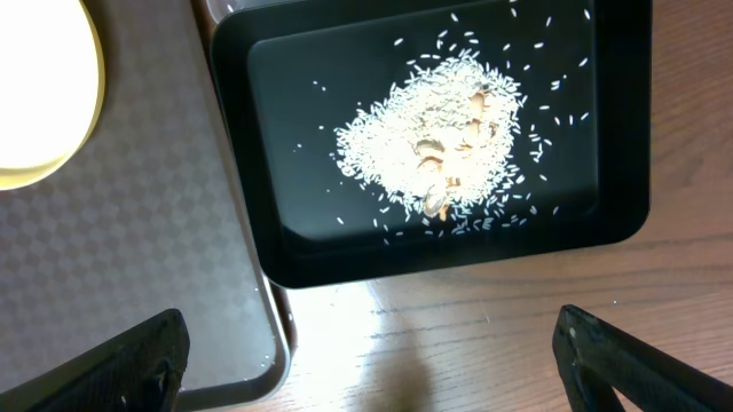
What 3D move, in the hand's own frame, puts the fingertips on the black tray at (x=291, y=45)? left: 53 mm / up: 65 mm / forward: 218 mm
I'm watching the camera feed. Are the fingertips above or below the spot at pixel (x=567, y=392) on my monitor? above
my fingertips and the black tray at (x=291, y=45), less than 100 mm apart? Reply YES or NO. NO
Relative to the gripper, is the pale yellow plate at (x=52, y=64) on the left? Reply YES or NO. YES
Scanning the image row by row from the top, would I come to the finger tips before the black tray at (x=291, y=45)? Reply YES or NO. NO
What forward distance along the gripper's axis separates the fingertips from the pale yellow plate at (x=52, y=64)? about 215 mm
